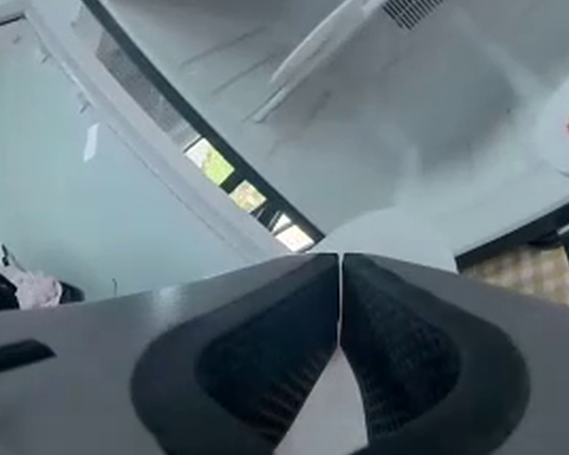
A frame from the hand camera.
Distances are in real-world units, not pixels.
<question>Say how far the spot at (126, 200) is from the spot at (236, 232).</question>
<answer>1.7 ft</answer>
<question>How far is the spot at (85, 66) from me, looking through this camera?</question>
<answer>Roughly 4.5 ft from the viewpoint.</answer>
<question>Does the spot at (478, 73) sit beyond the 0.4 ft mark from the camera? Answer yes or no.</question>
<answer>Yes.</answer>
